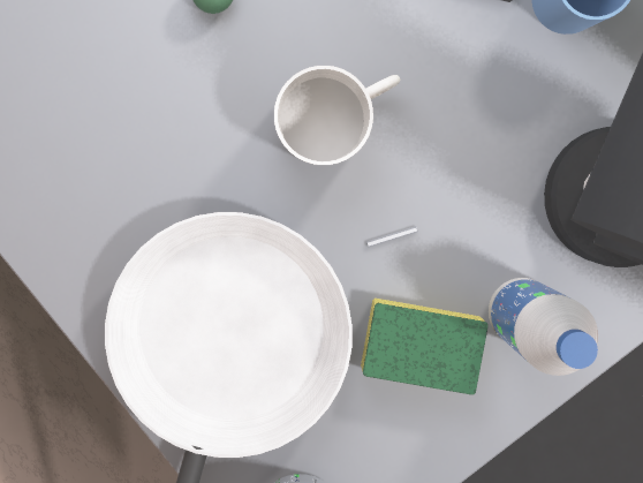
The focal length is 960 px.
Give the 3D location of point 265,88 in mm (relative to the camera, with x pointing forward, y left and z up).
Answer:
(952, 56, 153)

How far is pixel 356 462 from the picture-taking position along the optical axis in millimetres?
984

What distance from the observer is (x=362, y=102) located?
92.1 cm

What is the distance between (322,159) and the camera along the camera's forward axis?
3.131 feet

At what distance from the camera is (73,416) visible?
1.358 meters

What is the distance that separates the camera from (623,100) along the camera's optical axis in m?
0.568

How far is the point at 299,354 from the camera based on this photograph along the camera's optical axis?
970mm

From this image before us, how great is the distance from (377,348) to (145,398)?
0.769 ft

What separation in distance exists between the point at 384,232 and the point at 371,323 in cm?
9.5

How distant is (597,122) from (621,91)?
39 millimetres

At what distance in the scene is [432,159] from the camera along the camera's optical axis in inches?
37.79

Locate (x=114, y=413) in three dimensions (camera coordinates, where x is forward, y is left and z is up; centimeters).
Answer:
(151.4, 32.7, -27.2)

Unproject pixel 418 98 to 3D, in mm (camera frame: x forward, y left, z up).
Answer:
(955, -97, 143)

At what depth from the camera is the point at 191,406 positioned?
3.191ft

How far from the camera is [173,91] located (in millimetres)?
950
